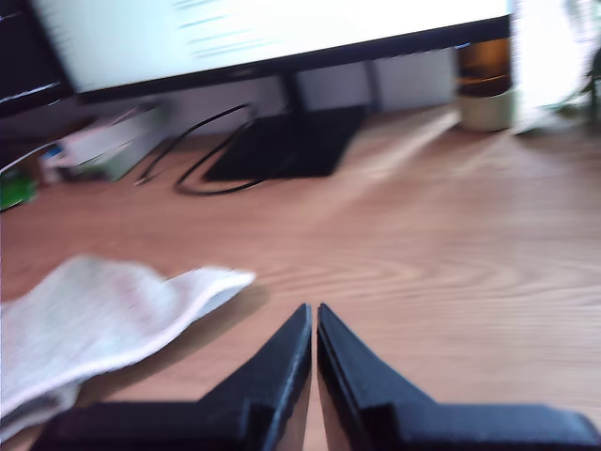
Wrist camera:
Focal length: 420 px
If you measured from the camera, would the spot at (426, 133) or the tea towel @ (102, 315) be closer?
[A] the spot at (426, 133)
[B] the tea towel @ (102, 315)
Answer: [B]
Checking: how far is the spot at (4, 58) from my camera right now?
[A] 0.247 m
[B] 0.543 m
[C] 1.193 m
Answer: [B]
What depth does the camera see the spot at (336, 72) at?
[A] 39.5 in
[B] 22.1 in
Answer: [B]
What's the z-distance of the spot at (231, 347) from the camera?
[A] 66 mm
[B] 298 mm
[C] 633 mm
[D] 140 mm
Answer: [B]
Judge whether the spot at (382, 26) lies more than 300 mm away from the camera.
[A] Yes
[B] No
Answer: [A]
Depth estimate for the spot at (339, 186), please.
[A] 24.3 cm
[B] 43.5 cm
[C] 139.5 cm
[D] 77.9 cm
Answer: [B]
